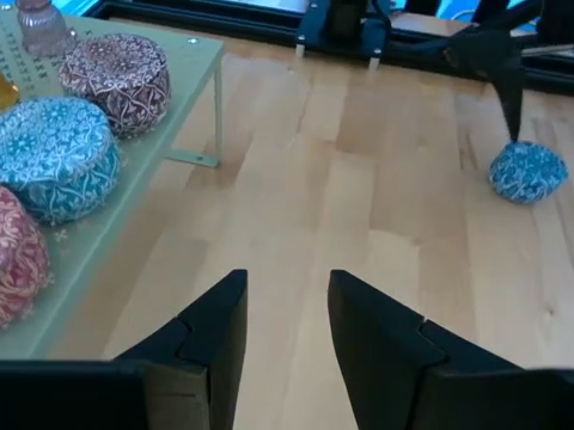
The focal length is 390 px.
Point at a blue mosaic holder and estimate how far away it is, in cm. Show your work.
Position in the image: (44, 149)
Endpoints: (5, 112), (107, 195)
Span in the image = √((107 - 5)² + (195 - 112)²) = 132 px
Physical span ≈ 6.3 cm
Distance from the camera = focal length × physical span / span in the image = 390 × 6.3 / 132 = 18.6 cm
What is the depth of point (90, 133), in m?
0.18
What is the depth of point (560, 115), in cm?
51.8
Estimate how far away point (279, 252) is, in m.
0.36
